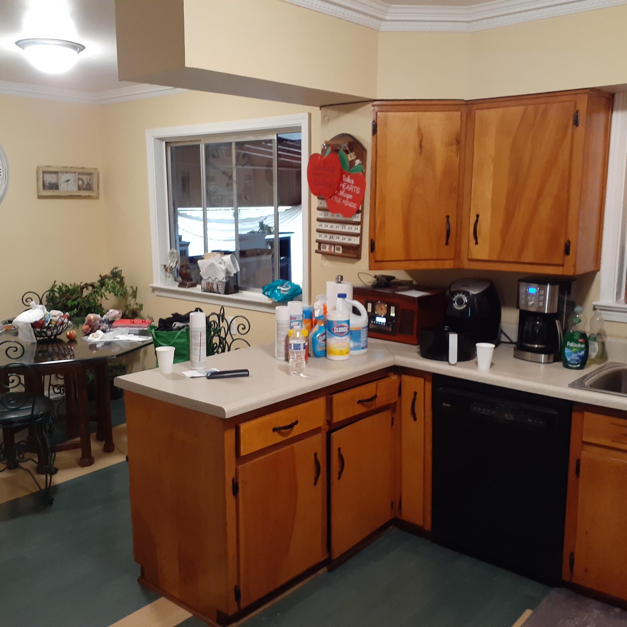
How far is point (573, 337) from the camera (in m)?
2.796
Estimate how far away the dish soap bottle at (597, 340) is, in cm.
290.4
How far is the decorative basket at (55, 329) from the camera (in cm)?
443.6
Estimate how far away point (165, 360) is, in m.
2.707
